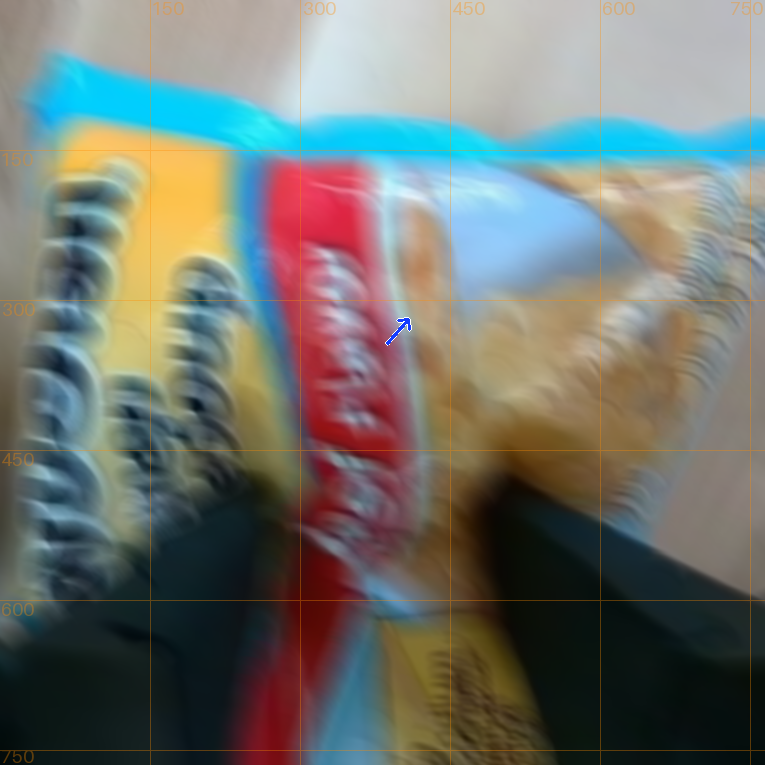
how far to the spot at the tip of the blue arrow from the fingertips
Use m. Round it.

roughly 0.04 meters

